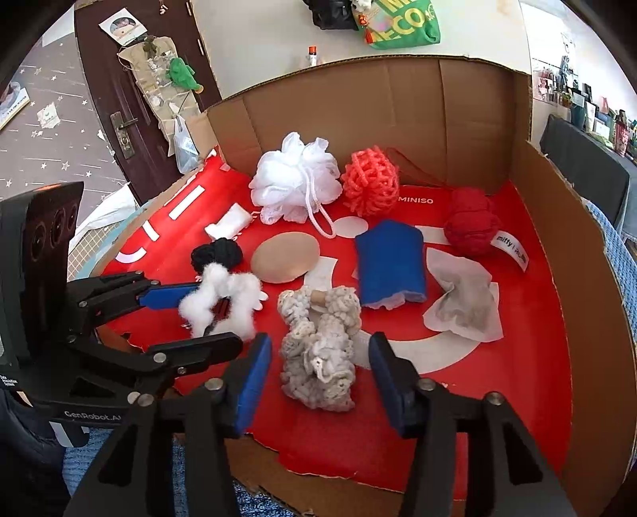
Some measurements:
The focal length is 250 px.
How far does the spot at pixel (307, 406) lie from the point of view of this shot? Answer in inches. Estimated at 4.3 in.
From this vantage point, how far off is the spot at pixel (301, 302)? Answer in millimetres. 142 mm, roughly.
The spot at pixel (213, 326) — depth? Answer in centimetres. Depth: 15.1 cm.
